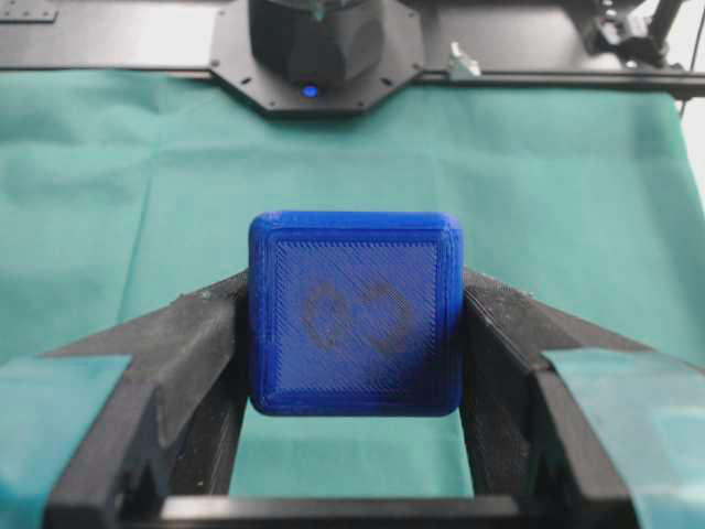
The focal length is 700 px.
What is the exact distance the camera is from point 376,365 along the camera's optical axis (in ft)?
0.492

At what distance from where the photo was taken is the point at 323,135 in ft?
2.014

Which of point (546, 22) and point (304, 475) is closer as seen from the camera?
point (304, 475)

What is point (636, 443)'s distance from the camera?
0.290ft

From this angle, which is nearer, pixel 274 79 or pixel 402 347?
pixel 402 347

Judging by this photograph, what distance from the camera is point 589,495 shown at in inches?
3.29

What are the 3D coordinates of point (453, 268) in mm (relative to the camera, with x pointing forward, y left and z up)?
(149, -24, -2)

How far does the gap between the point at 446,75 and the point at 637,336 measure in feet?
0.970

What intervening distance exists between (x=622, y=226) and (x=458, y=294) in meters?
0.465

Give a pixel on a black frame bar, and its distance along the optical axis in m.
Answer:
(551, 78), 0.656 m

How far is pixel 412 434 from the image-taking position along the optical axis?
0.456m

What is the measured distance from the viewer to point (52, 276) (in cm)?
52.0

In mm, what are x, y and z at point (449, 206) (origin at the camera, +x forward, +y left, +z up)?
(572, -90, 44)

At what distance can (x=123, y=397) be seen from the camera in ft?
0.299

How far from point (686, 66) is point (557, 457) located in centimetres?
70.4

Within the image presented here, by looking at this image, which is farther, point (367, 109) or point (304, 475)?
point (367, 109)

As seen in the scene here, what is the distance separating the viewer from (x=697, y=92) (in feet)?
2.174

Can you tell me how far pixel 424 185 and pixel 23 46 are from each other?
41.9 centimetres
